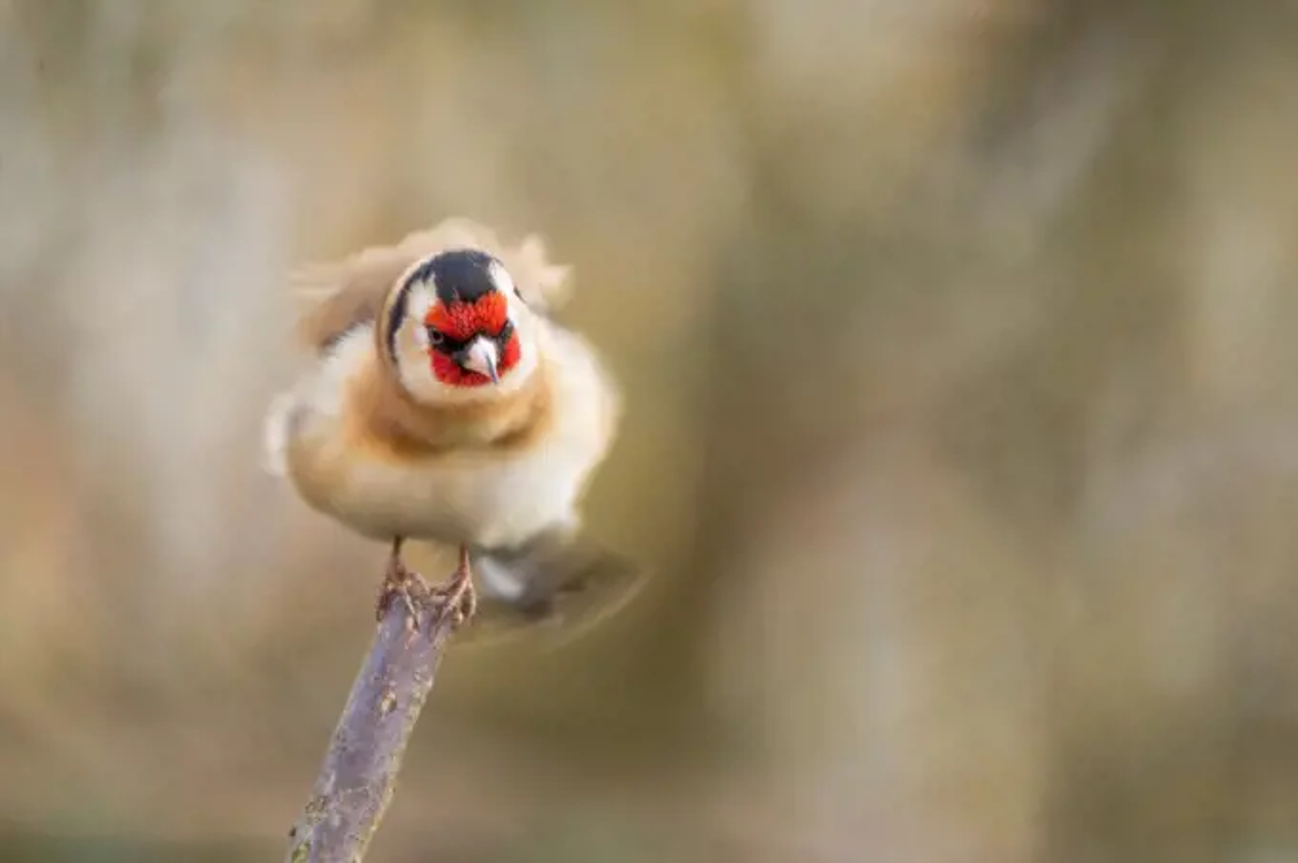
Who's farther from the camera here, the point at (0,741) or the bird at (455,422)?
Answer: The point at (0,741).
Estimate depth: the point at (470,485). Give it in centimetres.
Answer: Roughly 32.3 centimetres.
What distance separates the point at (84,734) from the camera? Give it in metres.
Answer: Roughly 0.419 metres.
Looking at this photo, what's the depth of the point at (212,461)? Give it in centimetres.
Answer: Roughly 42.3 centimetres.
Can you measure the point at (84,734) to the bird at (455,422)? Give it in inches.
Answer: Roughly 5.9 inches.
